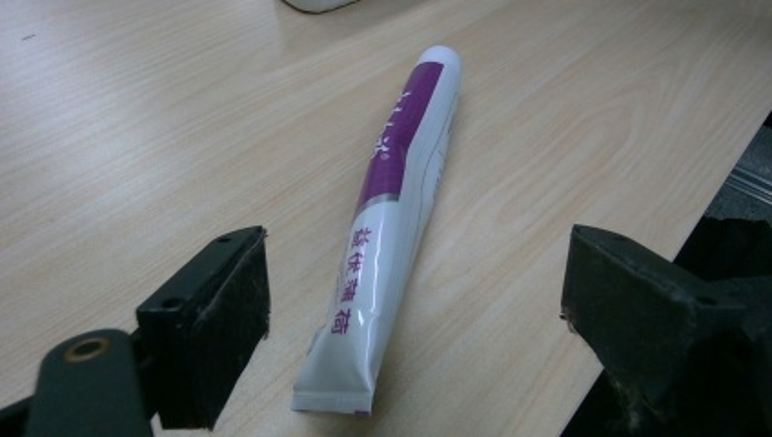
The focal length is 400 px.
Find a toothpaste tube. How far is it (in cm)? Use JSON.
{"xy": [392, 226], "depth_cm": 14.1}
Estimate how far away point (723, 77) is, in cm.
26.1
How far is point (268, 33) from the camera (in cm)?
28.1
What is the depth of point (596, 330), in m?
0.083
